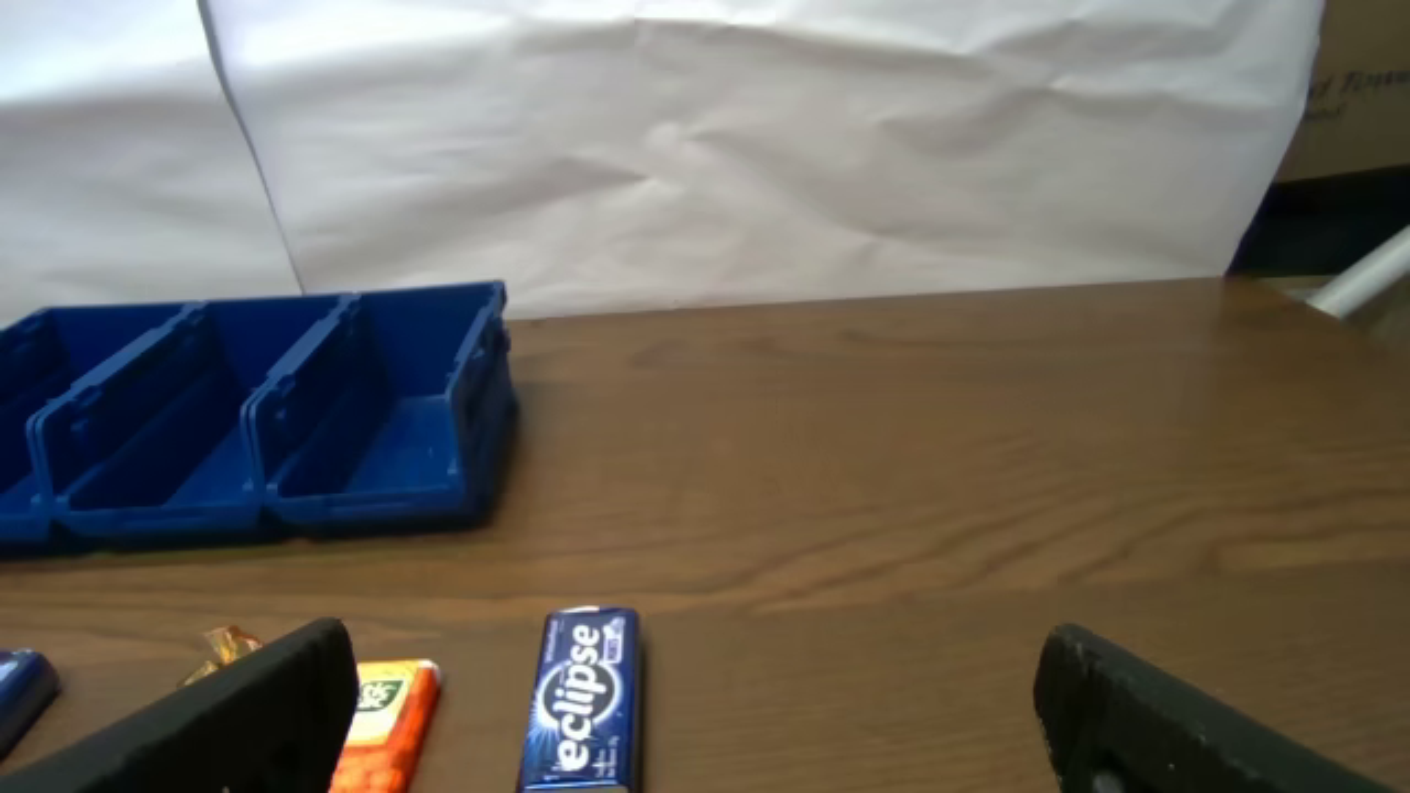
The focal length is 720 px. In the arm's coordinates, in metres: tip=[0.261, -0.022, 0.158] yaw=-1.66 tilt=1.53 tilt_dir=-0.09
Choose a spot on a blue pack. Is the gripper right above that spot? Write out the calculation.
Blue pack: at (584, 708)
Spot straight below the gripper: below the image
Gap right in the image ≈ -0.051 m
Gap up in the image ≈ 0.095 m
Image right, in the arm's axes = (cos(yaw), sin(yaw)) = (cos(-1.66), sin(-1.66)) = (-0.089, -0.996)
Image up, in the arm's axes = (-sin(yaw), cos(yaw)) = (0.996, -0.089)
Move = gap right × image right + gap up × image up = -0.051 × (-0.089, -0.996) + 0.095 × (0.996, -0.089) = (0.099, 0.042) m
Target = tip + move = (0.261, -0.022) + (0.099, 0.042) = (0.360, 0.020) m
Length of the move = √(0.099² + 0.042²) = 0.108 m
Lined up (within 0.02 m)? 0.108 ≥ 0.02, so no
